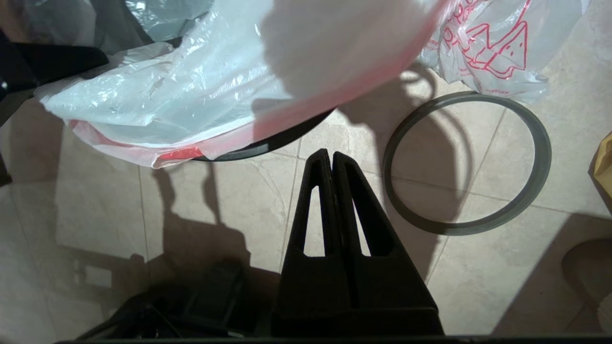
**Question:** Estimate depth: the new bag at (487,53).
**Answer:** 35.4 cm

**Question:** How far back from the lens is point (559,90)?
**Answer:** 43.5 cm

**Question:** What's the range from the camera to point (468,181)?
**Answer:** 51.1 cm

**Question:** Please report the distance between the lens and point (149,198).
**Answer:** 61.5 cm

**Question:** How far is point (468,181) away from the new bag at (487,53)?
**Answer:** 22.7 cm

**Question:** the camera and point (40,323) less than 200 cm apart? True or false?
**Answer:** true

